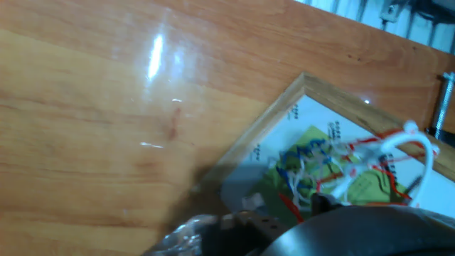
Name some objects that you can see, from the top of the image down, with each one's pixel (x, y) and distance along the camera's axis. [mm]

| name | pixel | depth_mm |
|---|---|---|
| wooden framed board | [370, 118] | 412 |
| white plastic hook | [411, 133] | 241 |

